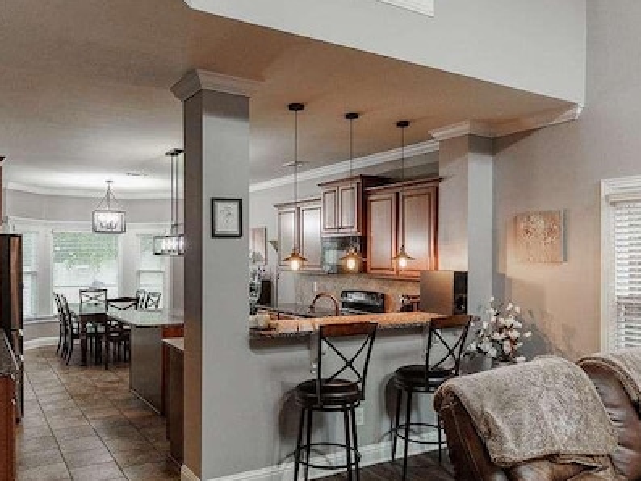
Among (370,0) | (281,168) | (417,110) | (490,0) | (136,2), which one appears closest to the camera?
(136,2)

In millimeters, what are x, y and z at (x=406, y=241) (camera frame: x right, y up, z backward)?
(862, -8, -5680)

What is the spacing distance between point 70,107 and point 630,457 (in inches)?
168

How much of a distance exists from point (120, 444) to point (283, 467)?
156 centimetres

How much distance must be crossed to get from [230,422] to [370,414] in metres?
1.20

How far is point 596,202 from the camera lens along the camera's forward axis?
4318mm

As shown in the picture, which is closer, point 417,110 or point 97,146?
point 417,110

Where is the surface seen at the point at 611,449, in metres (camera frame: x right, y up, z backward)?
(1.30, -0.94, -2.57)

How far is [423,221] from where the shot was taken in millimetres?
5423

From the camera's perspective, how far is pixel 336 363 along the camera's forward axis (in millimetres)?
4069

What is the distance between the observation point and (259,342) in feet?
12.1

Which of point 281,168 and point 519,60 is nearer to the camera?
point 519,60

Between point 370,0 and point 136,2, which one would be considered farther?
point 370,0

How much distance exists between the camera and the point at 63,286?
380 inches

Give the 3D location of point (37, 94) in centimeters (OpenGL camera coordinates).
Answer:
(-204, 105, -384)

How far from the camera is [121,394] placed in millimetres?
6034

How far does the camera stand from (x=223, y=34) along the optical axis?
289 centimetres

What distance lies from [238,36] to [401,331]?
2.59 meters

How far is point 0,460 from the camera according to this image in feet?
9.93

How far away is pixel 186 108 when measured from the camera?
3.72 metres

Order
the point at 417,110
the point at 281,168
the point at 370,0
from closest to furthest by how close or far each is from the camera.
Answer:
1. the point at 370,0
2. the point at 417,110
3. the point at 281,168

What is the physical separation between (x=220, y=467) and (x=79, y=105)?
2866mm

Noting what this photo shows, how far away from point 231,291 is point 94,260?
738cm
